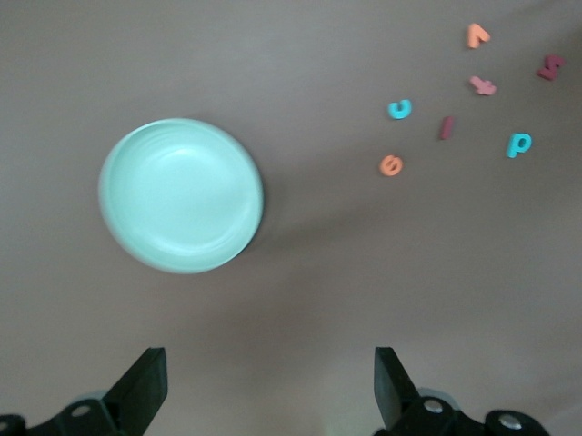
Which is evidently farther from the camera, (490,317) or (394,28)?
(490,317)

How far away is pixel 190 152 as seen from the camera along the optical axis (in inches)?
17.37

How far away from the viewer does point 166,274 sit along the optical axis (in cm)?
49.9

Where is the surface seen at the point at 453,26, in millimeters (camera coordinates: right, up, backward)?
(191, 234, -418)

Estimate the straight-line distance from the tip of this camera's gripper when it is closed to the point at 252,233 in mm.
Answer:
300

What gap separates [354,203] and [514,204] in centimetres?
22.5

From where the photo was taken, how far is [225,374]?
55.2cm

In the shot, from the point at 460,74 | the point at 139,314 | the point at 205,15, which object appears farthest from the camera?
the point at 139,314

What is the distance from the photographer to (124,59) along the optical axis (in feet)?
1.363

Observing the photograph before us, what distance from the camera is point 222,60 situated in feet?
1.377

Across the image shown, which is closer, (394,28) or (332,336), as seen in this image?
(394,28)

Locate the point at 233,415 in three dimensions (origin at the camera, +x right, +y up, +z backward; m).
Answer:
(-0.100, -0.319, -0.576)

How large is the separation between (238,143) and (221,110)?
1.90 inches

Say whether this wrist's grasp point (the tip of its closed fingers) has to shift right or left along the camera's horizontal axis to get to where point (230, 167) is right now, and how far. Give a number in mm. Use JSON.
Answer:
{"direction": "left", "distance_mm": 70}

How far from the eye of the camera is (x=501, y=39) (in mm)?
423

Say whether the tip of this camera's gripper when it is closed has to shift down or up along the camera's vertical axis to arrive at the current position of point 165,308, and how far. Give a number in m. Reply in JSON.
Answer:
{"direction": "down", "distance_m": 0.064}

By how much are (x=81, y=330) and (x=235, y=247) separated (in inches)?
10.88

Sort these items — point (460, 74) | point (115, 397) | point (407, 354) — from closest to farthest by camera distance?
point (115, 397) < point (460, 74) < point (407, 354)

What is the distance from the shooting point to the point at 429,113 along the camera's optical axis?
447 millimetres

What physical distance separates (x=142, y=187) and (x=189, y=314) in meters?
0.198

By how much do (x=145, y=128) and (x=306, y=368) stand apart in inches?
16.43

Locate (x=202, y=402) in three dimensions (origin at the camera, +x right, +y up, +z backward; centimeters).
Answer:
(-14.8, -29.3, -56.7)

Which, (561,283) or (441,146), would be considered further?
(561,283)

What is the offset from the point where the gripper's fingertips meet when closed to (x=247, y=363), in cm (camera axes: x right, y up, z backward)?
(-6.1, -15.9, -38.3)

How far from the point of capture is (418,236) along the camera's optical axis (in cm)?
49.5

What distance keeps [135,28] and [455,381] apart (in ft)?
2.240

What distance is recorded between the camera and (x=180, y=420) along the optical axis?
576mm
